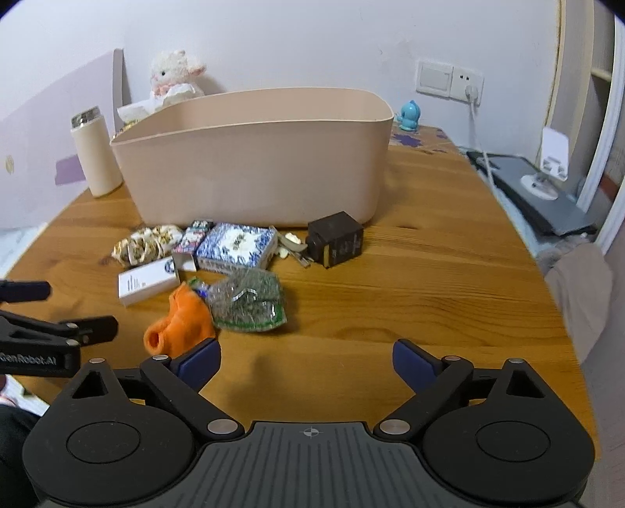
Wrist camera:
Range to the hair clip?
26.2 cm
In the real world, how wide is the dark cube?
5.3 cm
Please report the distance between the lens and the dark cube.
24.2 cm
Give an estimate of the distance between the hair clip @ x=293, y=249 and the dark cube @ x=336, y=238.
4.3 cm
